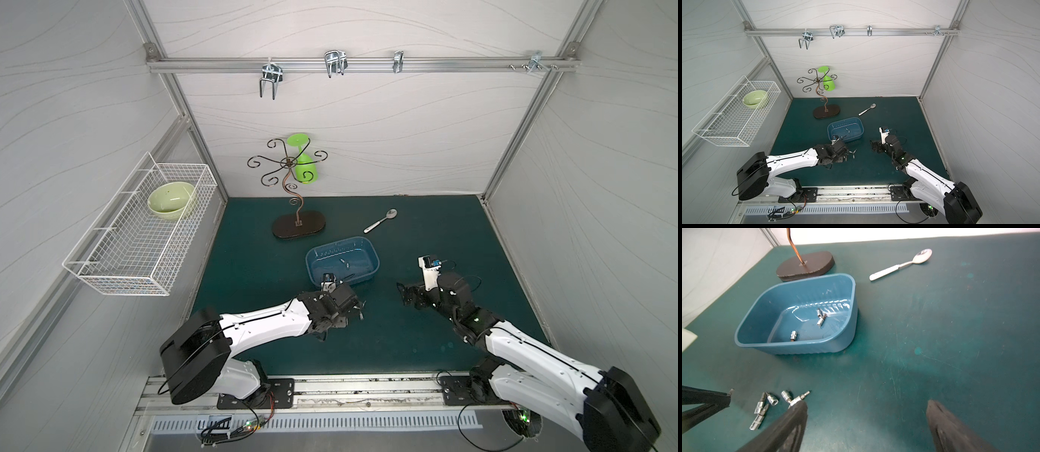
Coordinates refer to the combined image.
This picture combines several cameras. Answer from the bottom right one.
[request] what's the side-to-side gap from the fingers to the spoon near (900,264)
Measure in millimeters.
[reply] 102 millimeters right
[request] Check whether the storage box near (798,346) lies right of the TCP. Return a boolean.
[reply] False
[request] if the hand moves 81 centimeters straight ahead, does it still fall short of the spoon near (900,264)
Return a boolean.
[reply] False
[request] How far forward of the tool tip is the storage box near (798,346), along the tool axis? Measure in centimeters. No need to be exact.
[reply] 13 centimeters
